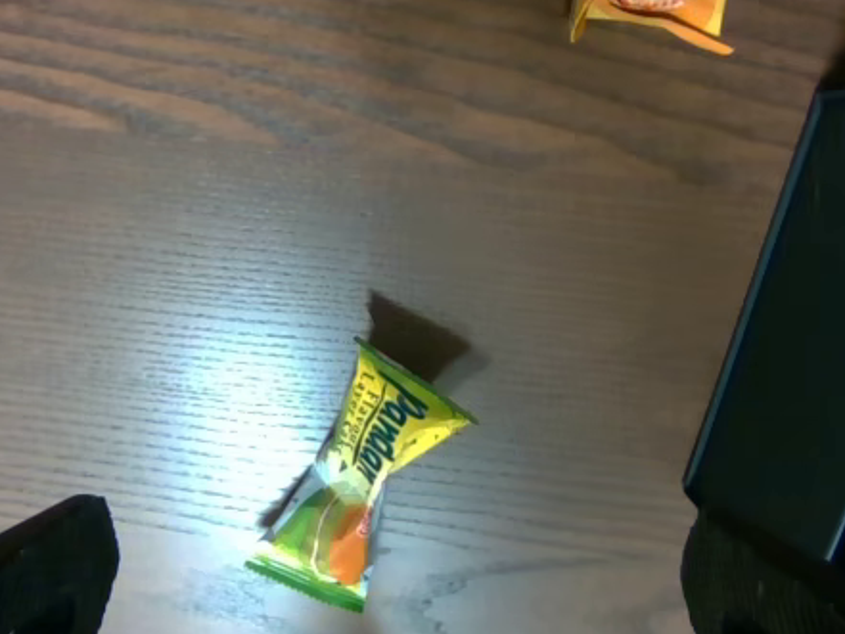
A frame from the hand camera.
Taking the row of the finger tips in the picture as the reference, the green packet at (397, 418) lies above it.
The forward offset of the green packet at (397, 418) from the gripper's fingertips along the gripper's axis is 13 centimetres.
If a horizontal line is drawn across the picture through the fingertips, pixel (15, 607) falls below it.
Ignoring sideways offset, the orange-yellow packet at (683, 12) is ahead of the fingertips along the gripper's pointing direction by 16 centimetres.
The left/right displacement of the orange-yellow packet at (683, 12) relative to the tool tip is 10 centimetres to the right.
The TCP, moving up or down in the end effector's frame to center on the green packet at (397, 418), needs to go 7 centimetres down.
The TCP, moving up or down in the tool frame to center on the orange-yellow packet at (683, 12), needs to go 7 centimetres up.
